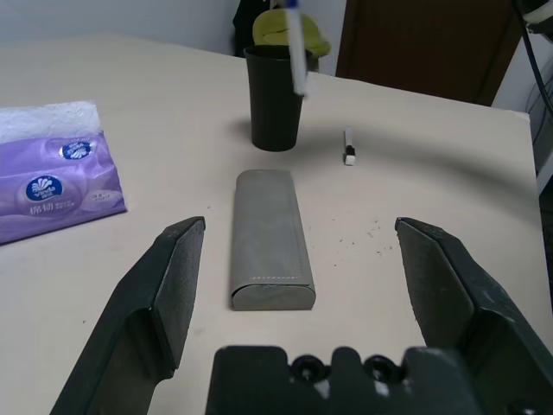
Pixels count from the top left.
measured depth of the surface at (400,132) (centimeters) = 51.9
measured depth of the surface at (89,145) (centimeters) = 29.0
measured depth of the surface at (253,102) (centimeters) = 41.6
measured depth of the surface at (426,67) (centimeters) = 203.5
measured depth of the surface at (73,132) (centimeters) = 30.0
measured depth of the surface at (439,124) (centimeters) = 55.9
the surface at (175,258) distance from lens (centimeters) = 9.5
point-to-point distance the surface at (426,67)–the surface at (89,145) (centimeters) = 220.0
